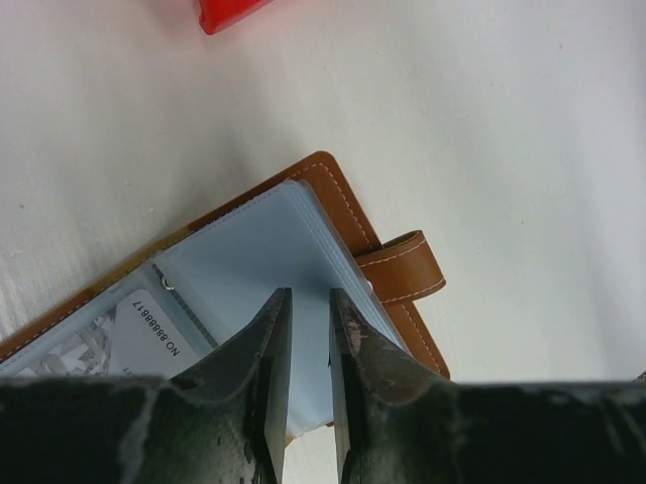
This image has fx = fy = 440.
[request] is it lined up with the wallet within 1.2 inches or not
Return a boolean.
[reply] True
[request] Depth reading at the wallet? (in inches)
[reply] About 5.6 inches.
